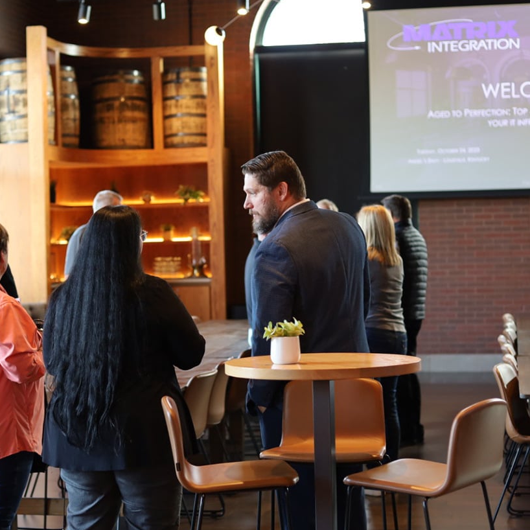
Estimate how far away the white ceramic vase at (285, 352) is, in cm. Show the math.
Edge pixels: (270, 350), (300, 350)
Actual span ≈ 9.0 cm
Span in the image = 300 - 270 = 30 px
Focal length ≈ 960 px
Distance from the camera = focal length * actual span / span in the image = 960 * 9.0 / 30 = 288.0 cm
